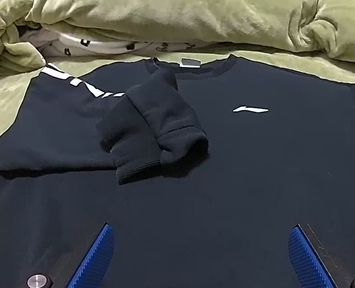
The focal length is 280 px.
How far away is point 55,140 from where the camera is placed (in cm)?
34.3

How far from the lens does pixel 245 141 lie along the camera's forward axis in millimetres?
309

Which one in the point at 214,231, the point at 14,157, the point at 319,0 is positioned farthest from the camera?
the point at 319,0

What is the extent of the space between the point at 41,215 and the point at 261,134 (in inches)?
10.31

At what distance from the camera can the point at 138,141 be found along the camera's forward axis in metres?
0.289

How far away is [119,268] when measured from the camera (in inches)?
7.97

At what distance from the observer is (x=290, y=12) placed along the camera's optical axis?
484 millimetres

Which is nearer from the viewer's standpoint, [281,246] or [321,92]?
[281,246]

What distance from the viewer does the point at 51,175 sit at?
30.1cm

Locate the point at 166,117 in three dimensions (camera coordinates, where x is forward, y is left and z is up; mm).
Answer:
(288, 11, 28)

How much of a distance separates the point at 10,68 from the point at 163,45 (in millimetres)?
452

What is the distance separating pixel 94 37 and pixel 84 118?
27.9 centimetres

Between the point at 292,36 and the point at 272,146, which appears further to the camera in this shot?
the point at 292,36

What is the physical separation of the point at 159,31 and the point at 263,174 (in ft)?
1.279

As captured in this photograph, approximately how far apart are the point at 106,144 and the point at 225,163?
14.3cm

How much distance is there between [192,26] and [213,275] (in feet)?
1.501

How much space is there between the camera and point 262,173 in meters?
0.266

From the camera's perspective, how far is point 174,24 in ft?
1.666

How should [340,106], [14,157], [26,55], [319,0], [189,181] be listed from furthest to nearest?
[26,55], [319,0], [340,106], [14,157], [189,181]

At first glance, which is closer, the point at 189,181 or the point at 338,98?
the point at 189,181

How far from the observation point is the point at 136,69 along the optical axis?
49.7 centimetres

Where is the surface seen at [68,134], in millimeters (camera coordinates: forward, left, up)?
(356, 148, 14)

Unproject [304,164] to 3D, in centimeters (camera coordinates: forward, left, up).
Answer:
(26.7, -13.3, -2.1)
